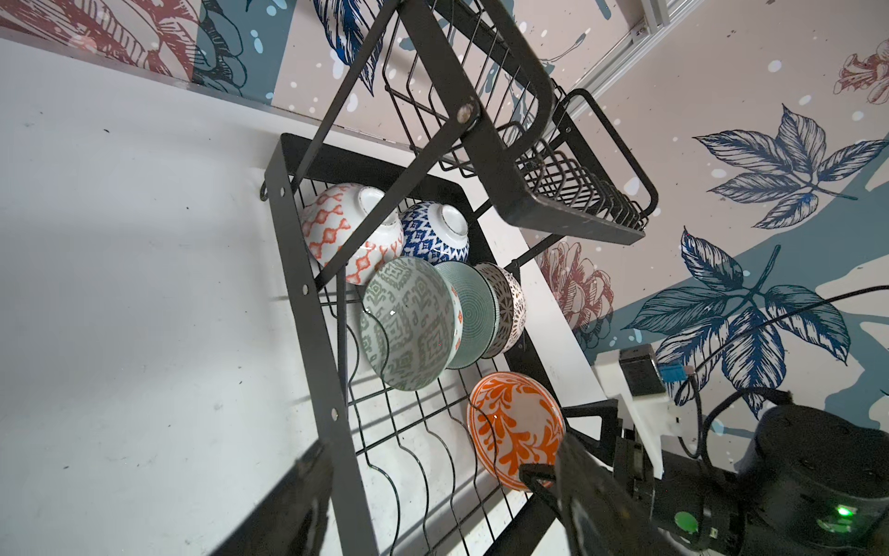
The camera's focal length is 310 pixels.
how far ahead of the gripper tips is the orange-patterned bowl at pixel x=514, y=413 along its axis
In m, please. 0.187 metres.
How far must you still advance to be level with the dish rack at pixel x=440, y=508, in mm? 112 millimetres.
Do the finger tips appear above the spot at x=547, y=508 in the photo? Yes.
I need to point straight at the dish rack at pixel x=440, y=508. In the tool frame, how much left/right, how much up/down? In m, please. 0.002 metres left; 0.244 metres down.
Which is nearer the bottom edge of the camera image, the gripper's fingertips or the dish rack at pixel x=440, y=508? The dish rack at pixel x=440, y=508.
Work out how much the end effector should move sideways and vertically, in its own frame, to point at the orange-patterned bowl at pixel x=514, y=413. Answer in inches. 3.2 inches right; 8.2 inches down.
